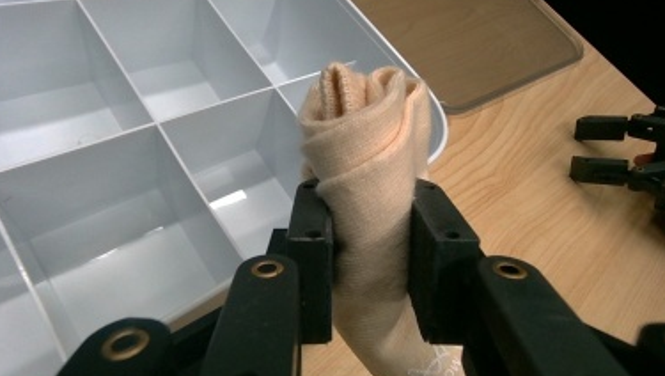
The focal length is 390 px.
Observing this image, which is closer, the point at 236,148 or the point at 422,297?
the point at 422,297

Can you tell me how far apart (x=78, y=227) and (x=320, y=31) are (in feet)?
0.566

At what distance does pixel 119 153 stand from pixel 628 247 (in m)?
0.381

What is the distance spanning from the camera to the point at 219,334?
5.4 cm

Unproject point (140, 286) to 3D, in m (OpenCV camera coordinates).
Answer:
(-0.089, 0.046, 0.177)

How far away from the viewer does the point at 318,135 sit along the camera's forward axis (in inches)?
3.14

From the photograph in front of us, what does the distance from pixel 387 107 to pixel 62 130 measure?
195 millimetres

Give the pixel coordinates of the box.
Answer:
(86, 141)

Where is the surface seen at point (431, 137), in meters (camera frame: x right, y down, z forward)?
(0.049, -0.025, 0.191)

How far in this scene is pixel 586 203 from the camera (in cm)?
33.3

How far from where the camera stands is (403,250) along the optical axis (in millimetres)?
90

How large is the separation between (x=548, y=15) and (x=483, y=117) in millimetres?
279

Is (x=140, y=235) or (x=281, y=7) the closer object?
(x=140, y=235)

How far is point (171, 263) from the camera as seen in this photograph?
18.7 centimetres

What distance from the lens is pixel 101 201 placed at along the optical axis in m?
0.180

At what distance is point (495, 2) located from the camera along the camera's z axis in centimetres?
46.7

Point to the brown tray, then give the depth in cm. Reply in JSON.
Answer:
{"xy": [474, 27], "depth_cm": 41.5}

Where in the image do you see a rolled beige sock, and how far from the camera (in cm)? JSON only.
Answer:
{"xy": [364, 178], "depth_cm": 8.1}

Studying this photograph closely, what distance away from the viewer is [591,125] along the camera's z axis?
360mm

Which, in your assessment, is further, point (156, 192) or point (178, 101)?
point (178, 101)
